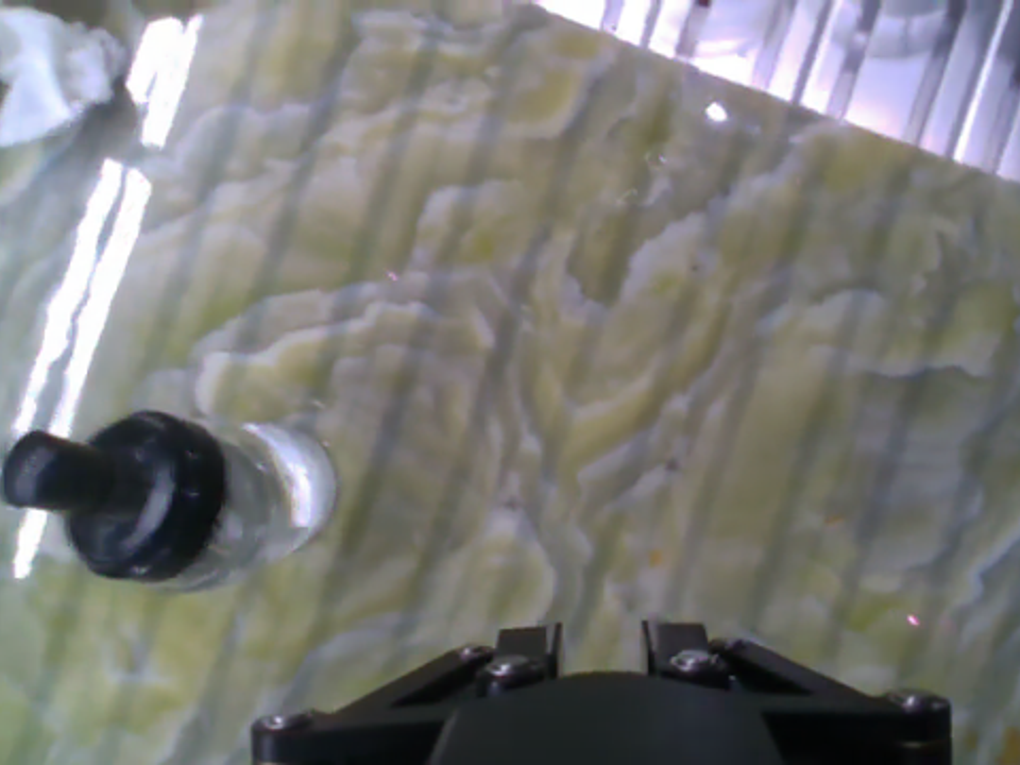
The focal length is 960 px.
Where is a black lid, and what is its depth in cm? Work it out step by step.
Position in the image: (134, 485)
Edges: (112, 426), (112, 576)
Apparent size = 576 - 426 = 150 px
Physical size ≈ 5.6 cm
Distance from the camera = focal length · physical size / apparent size = 960 · 5.6 / 150 = 35.8 cm
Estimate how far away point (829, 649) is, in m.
0.474
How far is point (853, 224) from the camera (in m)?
0.473
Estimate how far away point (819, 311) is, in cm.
47.3
